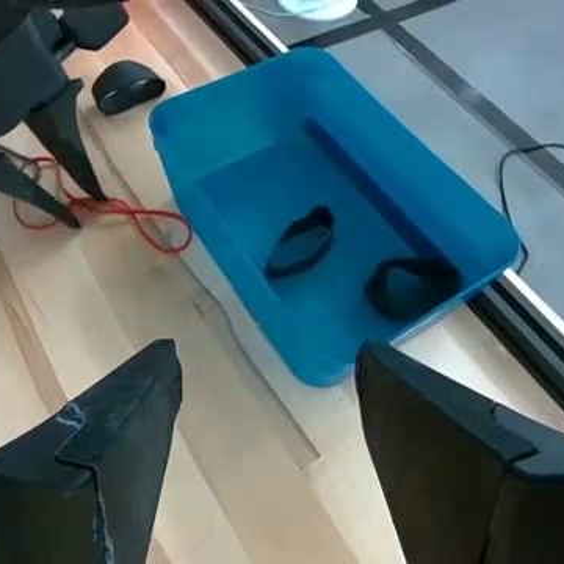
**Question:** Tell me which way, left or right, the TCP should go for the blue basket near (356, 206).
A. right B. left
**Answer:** A

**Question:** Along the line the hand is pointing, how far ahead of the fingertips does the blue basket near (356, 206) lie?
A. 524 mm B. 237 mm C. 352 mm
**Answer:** B

